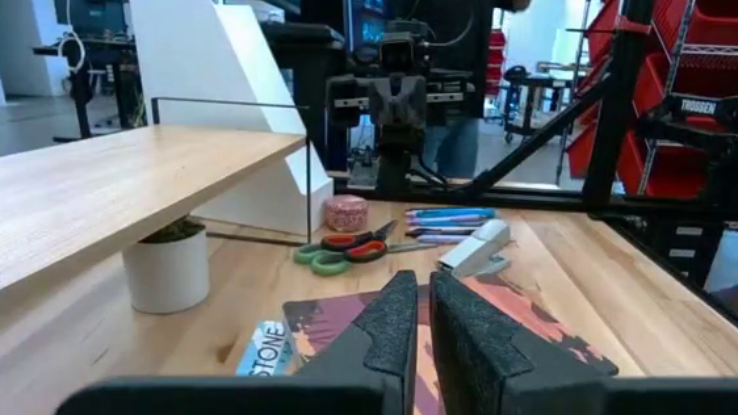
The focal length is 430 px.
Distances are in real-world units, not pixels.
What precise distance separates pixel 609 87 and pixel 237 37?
1.925 ft

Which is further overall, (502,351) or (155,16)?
(155,16)

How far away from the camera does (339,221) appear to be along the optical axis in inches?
24.32

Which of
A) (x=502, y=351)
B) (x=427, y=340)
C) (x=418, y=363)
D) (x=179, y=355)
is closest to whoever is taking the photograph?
(x=502, y=351)

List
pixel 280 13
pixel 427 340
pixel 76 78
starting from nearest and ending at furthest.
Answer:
pixel 427 340, pixel 280 13, pixel 76 78

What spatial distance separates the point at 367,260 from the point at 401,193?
0.879 feet

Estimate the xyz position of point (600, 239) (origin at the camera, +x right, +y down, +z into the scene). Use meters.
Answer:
(0.351, 0.049, 0.624)

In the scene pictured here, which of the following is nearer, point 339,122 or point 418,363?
point 418,363

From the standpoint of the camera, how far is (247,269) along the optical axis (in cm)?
50.1

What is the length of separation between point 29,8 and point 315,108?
185.62 inches

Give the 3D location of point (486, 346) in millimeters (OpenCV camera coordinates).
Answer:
(19, 22, 66)

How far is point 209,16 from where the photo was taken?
554 mm

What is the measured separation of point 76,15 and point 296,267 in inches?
164.14

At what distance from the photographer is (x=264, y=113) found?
56.1 cm

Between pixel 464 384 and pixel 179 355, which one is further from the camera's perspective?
pixel 179 355

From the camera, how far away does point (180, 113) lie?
58.7 cm

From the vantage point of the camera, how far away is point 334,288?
0.468 metres

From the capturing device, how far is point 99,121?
3.849 metres

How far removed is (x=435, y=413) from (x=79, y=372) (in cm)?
27.8

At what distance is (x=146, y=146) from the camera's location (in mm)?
443

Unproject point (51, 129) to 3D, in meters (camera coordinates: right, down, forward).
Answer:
(-2.750, -0.676, 3.791)

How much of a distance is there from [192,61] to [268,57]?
5.01 inches

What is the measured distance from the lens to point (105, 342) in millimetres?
372
